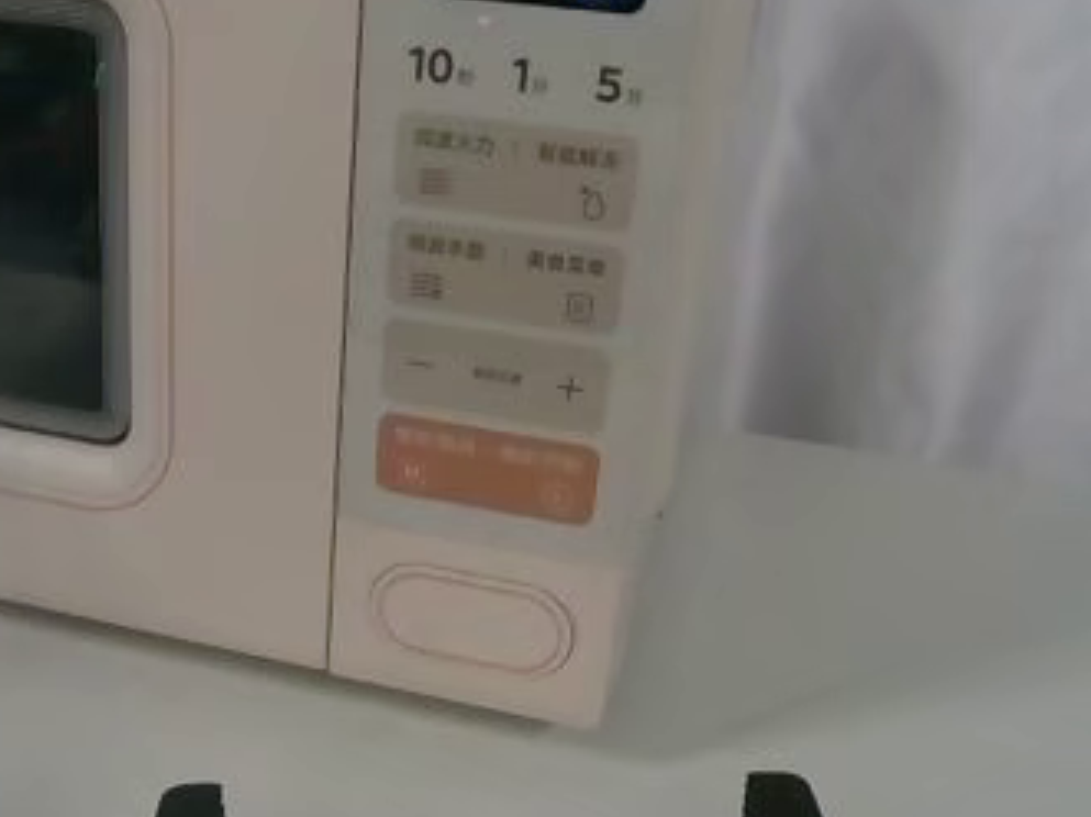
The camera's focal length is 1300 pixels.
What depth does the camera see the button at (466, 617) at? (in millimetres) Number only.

357

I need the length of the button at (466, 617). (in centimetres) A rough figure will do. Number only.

6

